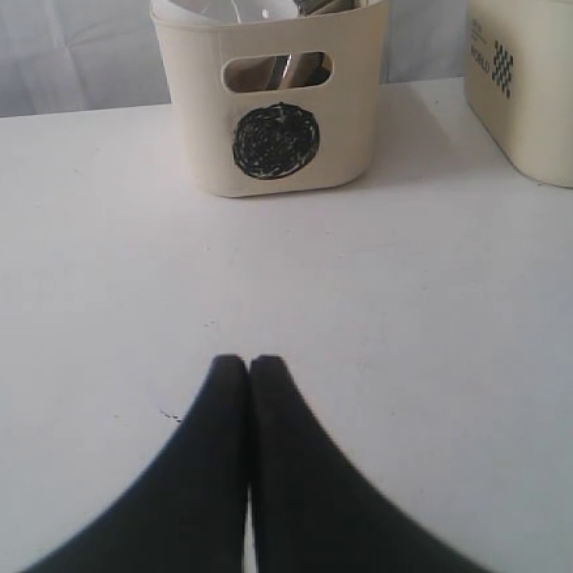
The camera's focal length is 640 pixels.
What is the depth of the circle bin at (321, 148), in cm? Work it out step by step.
Real span ≈ 17.7 cm
Opposite edges: (169, 82), (380, 60)
Span in the image = √((380 - 169)² + (82 - 60)²) = 212 px
Distance = focal length × real span / span in the image = 640 × 17.7 / 212 = 53.4 cm
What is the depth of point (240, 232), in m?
0.53
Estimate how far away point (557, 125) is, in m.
0.51
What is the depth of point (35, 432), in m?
0.36
